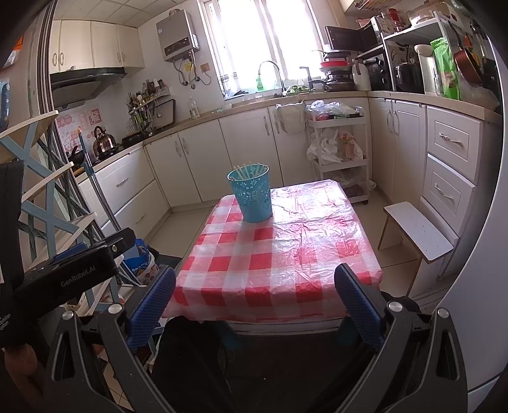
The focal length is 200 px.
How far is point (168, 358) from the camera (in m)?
0.331
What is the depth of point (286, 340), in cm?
65.3
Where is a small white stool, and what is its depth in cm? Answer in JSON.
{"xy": [419, 232], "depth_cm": 59.0}
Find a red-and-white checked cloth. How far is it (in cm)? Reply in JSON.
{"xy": [279, 254], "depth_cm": 49.2}
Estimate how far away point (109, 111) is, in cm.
148.2
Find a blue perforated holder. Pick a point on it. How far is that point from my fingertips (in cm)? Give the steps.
Where the fingertips would meet: pixel (257, 266), depth ≈ 12.9 cm
Blue perforated holder: pixel (252, 196), depth ≈ 58.6 cm
Ahead = object depth - fingertip depth = 58.6 - 12.9 = 45.7 cm
Right of the fingertips ≈ -0.9 cm
Down from the fingertips ≈ -8.4 cm
Distance = √(ahead² + right² + down²) = √(45.7² + (-0.9)² + (-8.4)²) = 46.5 cm
